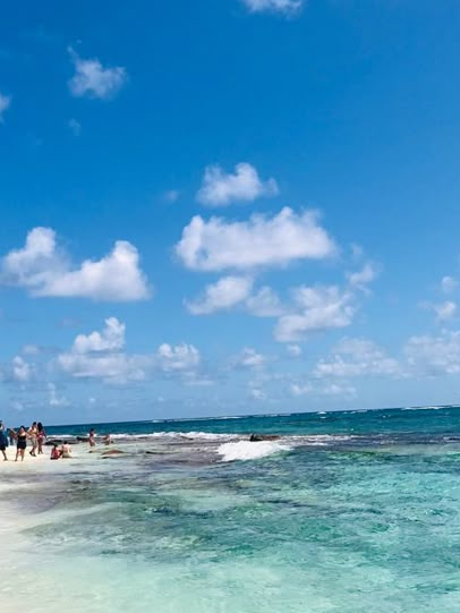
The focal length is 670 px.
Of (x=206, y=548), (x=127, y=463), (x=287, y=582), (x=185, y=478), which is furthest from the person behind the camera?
(x=127, y=463)

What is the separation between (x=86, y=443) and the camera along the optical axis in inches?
2503

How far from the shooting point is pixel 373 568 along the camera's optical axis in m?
9.92

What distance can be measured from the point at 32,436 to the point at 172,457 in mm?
11110

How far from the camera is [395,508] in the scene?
1628 cm

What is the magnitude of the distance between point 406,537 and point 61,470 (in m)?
21.8

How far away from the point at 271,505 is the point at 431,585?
8168mm

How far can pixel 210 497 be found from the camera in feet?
62.8

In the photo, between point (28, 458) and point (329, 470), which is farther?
point (28, 458)

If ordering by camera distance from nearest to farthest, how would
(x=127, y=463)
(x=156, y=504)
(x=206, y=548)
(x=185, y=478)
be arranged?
(x=206, y=548) → (x=156, y=504) → (x=185, y=478) → (x=127, y=463)

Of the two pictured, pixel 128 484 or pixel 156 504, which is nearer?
pixel 156 504

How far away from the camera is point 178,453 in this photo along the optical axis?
43.5 m

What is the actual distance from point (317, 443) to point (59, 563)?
42514mm

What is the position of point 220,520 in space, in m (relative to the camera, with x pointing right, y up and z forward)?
(-0.21, -4.79, 14.66)

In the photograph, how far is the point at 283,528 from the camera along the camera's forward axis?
1335 centimetres

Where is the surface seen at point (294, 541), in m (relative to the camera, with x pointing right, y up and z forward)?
(1.15, -4.26, 12.00)

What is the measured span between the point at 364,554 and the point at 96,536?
508 centimetres

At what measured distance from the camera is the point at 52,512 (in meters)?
16.1

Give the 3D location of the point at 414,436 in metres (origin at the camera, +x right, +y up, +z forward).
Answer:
(14.89, -10.80, 55.86)

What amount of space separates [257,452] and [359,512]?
25.8 meters

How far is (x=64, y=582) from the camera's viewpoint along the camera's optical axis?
8.81 metres

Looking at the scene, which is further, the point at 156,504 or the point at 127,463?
the point at 127,463

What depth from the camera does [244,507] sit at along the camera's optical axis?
16807 mm
